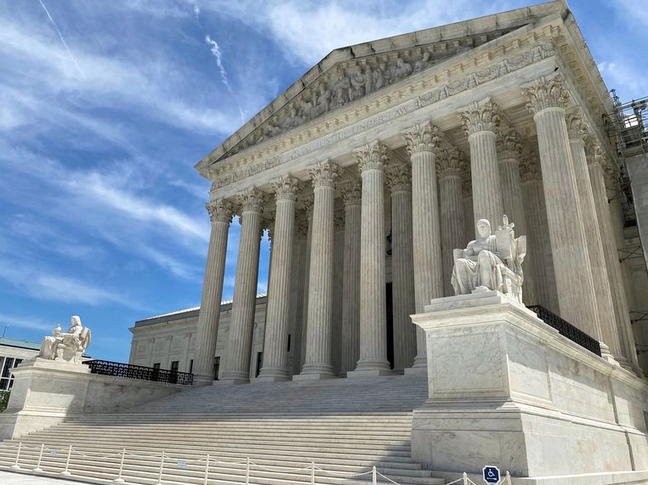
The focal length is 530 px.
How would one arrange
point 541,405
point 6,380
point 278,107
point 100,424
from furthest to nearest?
point 6,380 > point 278,107 > point 100,424 > point 541,405

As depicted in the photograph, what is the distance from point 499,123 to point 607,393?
12.9m

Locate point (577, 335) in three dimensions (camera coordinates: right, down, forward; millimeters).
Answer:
(7838, 2862, 16307)

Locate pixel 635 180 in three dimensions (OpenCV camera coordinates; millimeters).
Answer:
(15202, -3029, 25749)

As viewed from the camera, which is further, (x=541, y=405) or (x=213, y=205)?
(x=213, y=205)

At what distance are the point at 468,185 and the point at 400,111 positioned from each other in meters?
6.55

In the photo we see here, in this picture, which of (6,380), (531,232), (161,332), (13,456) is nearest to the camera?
(13,456)

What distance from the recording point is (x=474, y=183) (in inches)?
879

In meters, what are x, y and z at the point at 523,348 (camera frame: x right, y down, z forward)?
(4.45, 2.37, 11.78)

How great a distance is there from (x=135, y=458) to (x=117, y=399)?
11476 mm

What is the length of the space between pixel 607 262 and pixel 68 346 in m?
24.9

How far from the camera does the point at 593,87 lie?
24.5 meters

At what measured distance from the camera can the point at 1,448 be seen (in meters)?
20.4

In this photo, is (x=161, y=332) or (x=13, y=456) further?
(x=161, y=332)

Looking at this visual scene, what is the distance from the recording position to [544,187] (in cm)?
2051

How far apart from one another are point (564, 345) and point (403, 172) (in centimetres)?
1814

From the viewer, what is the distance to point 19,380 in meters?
24.4

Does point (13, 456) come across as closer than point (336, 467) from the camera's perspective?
No

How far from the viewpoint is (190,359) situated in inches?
1975

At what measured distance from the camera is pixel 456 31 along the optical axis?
2487 centimetres

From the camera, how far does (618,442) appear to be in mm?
15378

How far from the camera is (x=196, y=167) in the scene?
35.7m

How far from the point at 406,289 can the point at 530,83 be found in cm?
1171
